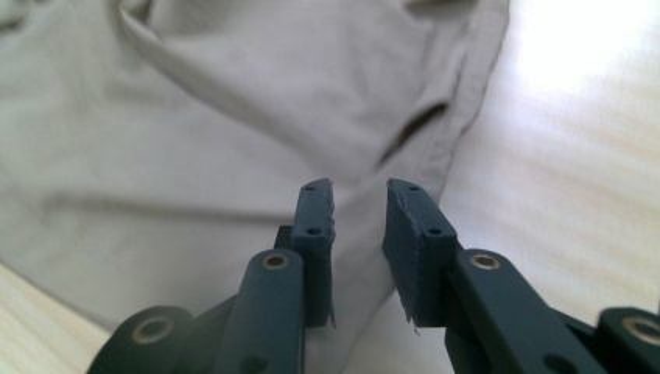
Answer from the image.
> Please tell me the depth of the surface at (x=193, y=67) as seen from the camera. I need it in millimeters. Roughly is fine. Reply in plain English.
In this image, the depth of the surface at (x=193, y=67) is roughly 194 mm.
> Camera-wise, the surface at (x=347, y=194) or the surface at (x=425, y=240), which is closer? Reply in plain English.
Of the two, the surface at (x=347, y=194) and the surface at (x=425, y=240), the one nearest the camera is the surface at (x=425, y=240).
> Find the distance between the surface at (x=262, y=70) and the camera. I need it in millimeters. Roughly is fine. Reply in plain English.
The z-distance from the camera to the surface at (x=262, y=70) is 191 mm.
